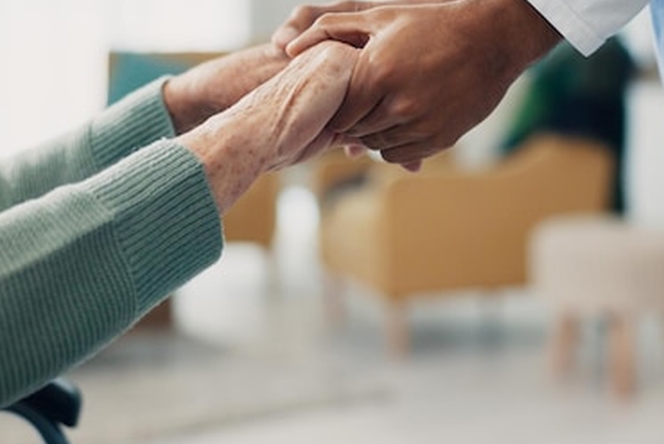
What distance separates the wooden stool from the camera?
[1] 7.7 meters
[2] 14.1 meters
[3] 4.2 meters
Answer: 3
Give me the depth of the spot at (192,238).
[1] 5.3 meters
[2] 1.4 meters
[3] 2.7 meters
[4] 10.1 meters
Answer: 2
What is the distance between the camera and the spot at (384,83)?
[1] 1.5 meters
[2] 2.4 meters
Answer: 1
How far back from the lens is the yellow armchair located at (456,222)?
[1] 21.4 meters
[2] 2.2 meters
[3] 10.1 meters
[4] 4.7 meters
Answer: 4
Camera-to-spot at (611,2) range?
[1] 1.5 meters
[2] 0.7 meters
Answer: 1
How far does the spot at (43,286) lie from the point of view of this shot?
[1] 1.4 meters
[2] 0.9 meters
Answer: 1
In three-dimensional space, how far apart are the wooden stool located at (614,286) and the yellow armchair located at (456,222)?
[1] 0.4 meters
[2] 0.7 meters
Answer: 2
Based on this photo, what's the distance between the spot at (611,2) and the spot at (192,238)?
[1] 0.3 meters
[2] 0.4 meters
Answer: 2
